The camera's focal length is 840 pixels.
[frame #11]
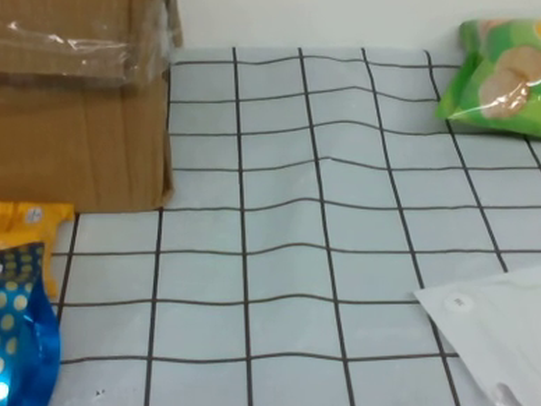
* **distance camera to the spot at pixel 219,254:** 0.476 meters
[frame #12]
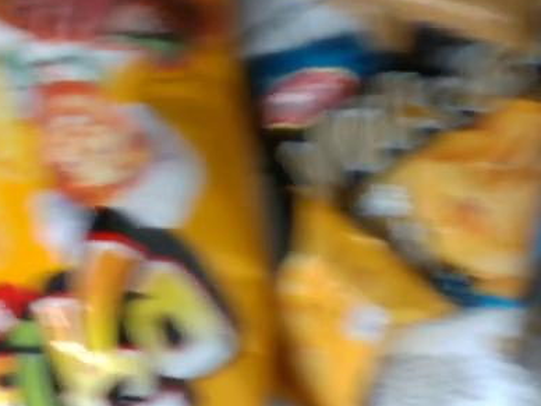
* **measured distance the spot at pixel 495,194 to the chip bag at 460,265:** 0.028 meters
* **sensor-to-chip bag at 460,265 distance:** 0.303 meters
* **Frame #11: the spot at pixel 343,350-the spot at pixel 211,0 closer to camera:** The spot at pixel 343,350
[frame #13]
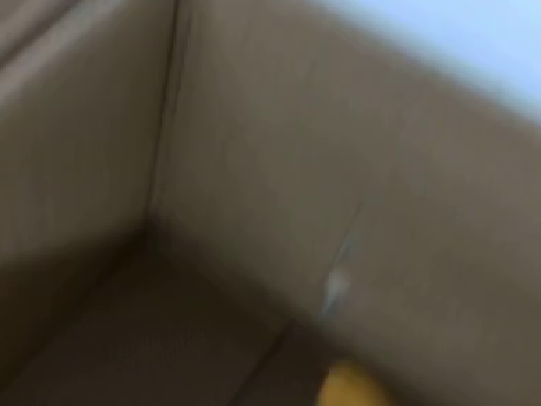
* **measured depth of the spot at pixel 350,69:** 0.266 meters
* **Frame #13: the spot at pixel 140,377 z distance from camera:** 0.379 meters
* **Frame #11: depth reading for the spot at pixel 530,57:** 0.565 meters
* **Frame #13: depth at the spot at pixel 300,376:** 0.396 meters
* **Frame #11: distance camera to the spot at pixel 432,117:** 0.604 meters
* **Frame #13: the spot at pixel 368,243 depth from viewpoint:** 0.324 meters
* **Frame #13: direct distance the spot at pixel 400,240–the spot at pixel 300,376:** 0.114 meters
